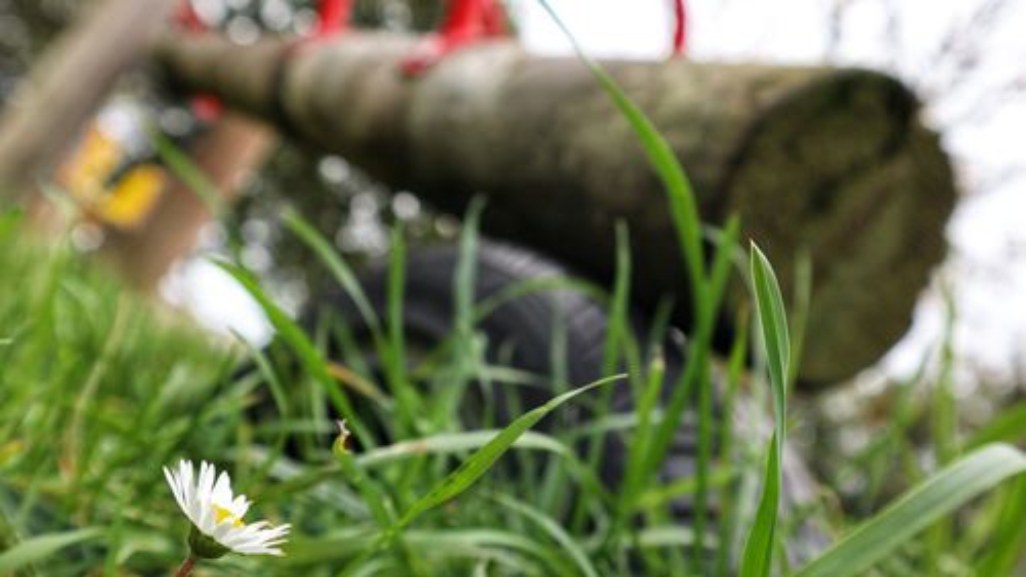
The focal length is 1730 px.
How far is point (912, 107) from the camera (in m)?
1.57
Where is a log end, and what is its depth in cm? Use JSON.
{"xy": [846, 210], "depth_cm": 159.5}
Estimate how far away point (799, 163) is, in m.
1.53
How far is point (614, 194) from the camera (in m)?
1.60
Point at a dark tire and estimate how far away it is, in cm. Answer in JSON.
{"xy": [536, 350], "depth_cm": 147.0}
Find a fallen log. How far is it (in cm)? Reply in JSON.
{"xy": [602, 177], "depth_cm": 161.3}
